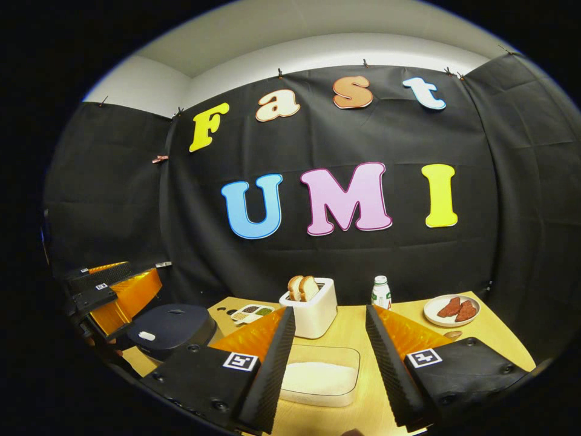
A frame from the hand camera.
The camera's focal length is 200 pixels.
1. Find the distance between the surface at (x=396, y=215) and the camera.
71.1 cm
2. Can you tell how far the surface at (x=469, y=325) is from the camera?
31.3 cm
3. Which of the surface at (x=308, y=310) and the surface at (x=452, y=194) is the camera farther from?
the surface at (x=452, y=194)
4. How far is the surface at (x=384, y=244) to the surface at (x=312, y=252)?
30.6 cm
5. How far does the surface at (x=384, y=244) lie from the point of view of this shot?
72.5 cm
